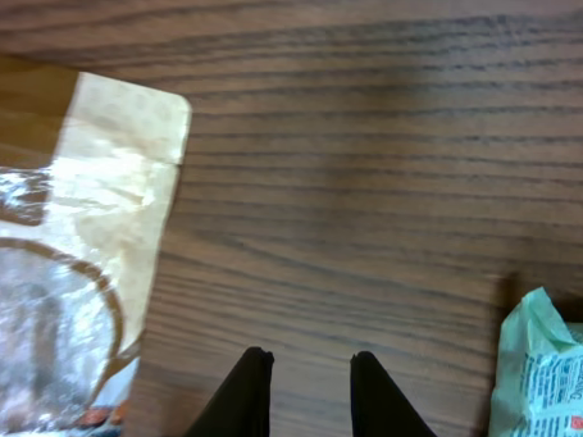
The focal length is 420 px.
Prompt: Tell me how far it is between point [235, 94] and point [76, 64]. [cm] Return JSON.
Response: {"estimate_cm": 7}

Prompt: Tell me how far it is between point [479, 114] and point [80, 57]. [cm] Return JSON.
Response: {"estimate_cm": 16}

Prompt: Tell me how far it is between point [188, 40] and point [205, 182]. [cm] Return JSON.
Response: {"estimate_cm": 6}

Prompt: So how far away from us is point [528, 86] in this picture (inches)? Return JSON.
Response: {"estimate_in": 6}

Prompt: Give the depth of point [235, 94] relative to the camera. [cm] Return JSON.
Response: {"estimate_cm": 17}

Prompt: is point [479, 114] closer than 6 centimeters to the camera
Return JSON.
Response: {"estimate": false}

